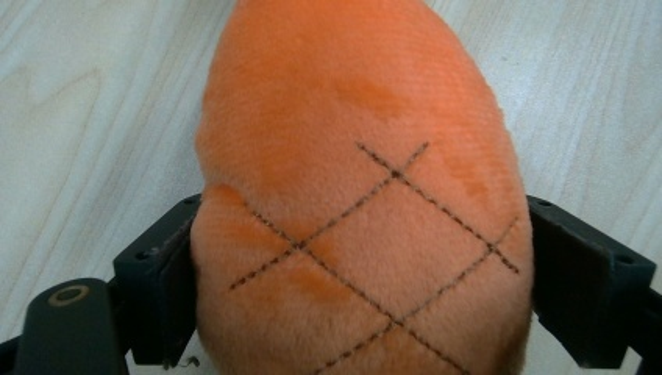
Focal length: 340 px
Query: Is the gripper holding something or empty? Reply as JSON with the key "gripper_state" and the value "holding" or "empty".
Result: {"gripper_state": "holding"}
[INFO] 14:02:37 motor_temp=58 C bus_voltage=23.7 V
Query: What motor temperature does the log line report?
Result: 58 C
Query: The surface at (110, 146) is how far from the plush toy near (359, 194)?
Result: 9.4 cm.
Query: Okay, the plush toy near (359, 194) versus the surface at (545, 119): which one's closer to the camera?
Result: The plush toy near (359, 194).
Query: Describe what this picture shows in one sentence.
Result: A soft orange plush item with dark crisscross stitching sits between two black gripper fingers above a pale wood-grain surface.
